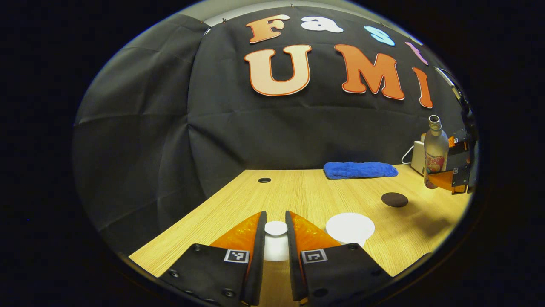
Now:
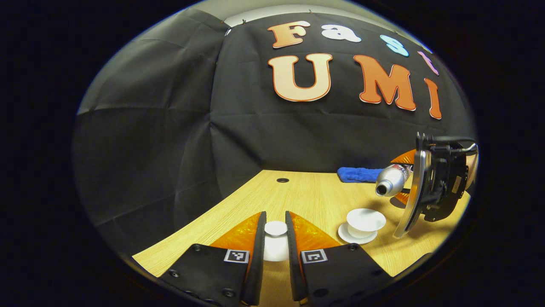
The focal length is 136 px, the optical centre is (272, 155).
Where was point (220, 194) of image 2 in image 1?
[204, 197]
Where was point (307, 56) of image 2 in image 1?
[285, 48]
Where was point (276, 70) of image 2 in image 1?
[252, 65]
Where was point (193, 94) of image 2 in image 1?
[168, 96]
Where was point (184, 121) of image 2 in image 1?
[160, 125]
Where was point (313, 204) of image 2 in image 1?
[295, 206]
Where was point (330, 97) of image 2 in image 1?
[310, 90]
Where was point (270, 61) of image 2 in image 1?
[246, 57]
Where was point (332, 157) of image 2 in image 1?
[317, 153]
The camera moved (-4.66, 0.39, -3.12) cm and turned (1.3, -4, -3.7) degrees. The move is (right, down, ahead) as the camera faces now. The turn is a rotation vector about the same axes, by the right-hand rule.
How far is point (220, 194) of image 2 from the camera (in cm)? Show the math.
Same point in image 1: (204, 197)
Lens distortion: too large to triangulate
Depth ≈ 74.8 cm
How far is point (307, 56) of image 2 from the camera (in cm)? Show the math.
Same point in image 1: (285, 48)
Lens distortion: too large to triangulate
Depth ≈ 49.9 cm
